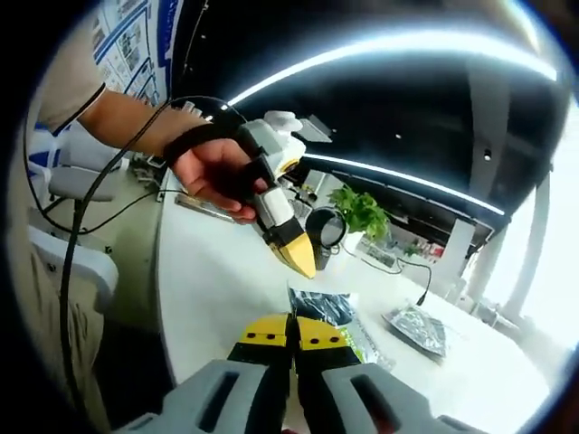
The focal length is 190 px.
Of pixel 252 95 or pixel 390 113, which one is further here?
pixel 252 95

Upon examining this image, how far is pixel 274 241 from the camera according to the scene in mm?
182

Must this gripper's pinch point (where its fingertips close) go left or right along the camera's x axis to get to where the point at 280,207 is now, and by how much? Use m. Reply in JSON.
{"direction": "left", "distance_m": 0.028}

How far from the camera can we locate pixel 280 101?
3.47 meters

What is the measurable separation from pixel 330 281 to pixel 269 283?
0.541 feet

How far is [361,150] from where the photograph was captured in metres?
3.93

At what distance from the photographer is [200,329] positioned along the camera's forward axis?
0.387 feet

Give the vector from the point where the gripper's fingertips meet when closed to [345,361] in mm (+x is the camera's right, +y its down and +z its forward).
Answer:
(6, -2, -69)

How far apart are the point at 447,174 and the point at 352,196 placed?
3257 millimetres

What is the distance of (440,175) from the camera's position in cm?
298.7

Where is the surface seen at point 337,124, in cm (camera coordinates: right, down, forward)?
(75.0, -196.2, 342.5)

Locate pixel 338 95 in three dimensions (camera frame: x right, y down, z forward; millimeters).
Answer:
(621, -2056, 2562)

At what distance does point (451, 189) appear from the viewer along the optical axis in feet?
9.99

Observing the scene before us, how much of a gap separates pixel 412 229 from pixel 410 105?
3.48 meters

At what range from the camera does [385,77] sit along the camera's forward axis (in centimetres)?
171.9

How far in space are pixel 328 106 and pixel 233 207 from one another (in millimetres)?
3541

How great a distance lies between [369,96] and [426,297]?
274.8 centimetres

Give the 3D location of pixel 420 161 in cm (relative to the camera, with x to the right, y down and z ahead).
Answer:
(228.6, -116.7, 301.0)

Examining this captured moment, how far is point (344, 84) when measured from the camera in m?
2.25

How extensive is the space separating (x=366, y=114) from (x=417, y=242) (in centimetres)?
350.6

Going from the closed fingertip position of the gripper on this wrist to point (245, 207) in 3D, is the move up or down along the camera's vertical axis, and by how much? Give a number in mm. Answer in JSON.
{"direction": "up", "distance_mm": 70}

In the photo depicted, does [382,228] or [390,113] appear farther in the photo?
[390,113]

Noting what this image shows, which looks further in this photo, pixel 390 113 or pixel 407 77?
pixel 390 113

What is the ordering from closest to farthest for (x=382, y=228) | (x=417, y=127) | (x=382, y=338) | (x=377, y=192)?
(x=382, y=338) → (x=382, y=228) → (x=417, y=127) → (x=377, y=192)

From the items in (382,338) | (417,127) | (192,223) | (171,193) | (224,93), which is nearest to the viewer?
(382,338)

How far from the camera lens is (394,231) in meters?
4.81

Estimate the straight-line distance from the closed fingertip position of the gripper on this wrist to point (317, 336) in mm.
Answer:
48
